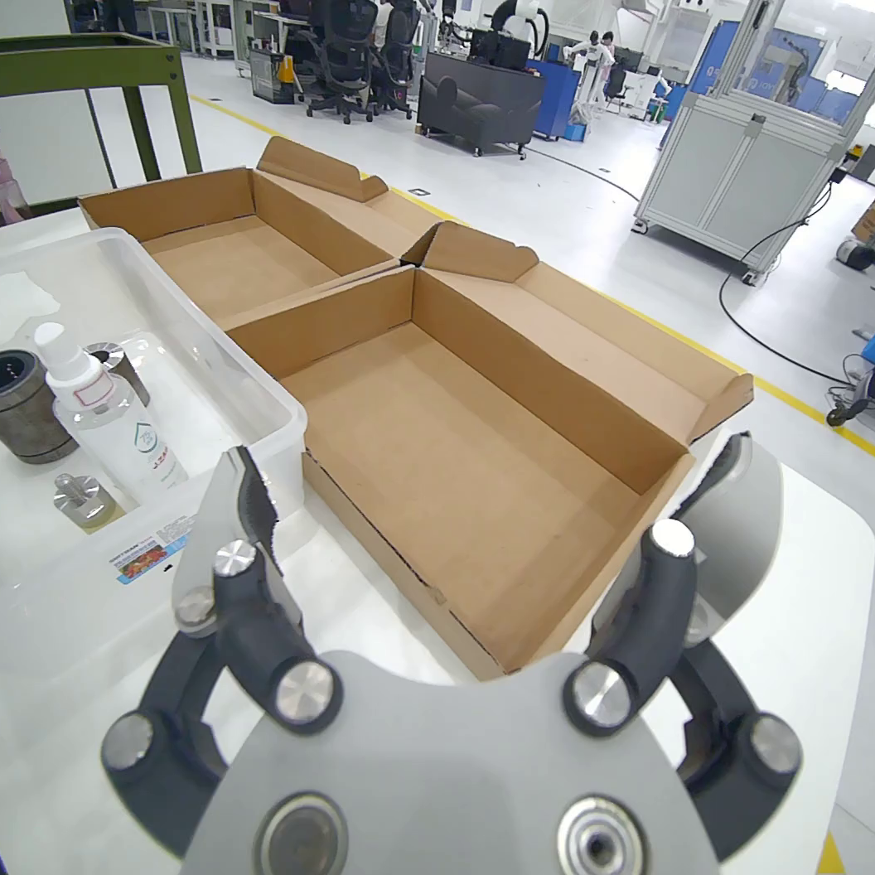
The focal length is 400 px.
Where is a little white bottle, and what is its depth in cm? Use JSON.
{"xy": [99, 408], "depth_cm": 21.4}
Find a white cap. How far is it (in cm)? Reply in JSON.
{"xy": [77, 378], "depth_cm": 20.2}
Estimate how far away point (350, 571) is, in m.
0.277
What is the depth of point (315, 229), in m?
0.501
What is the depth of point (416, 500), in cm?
31.6
